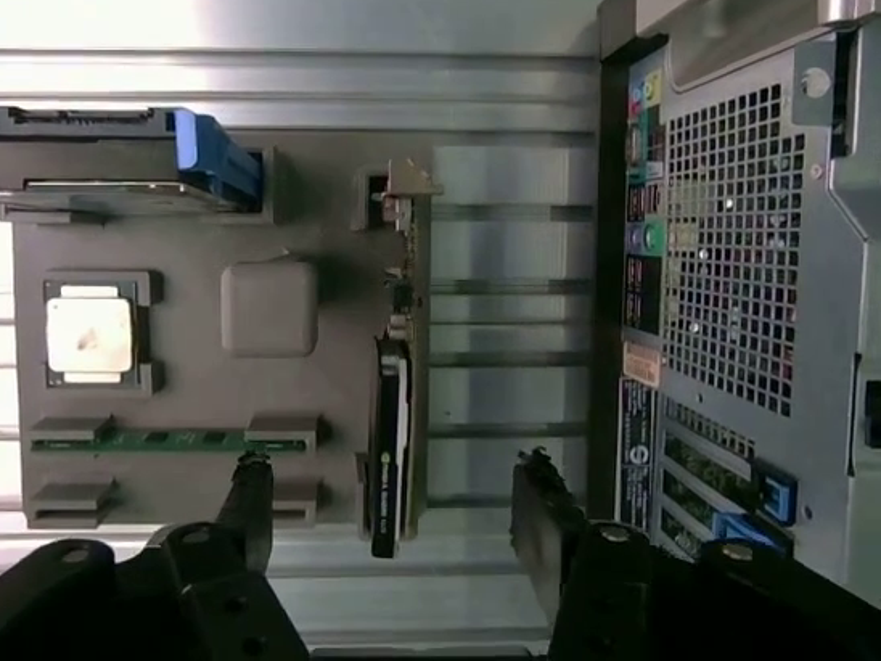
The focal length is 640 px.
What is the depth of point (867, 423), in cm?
17.9
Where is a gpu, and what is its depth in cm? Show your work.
Location: (393, 428)
Endpoints: (386, 557), (395, 340)
Size in the image = sqrt((395 - 386)**2 + (557 - 340)**2) = 217 px
Real size ~ 9.4 cm
Distance from the camera = focal length * real size / size in the image = 640 * 9.4 / 217 = 27.7 cm
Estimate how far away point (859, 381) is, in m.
0.179
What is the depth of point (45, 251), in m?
0.326
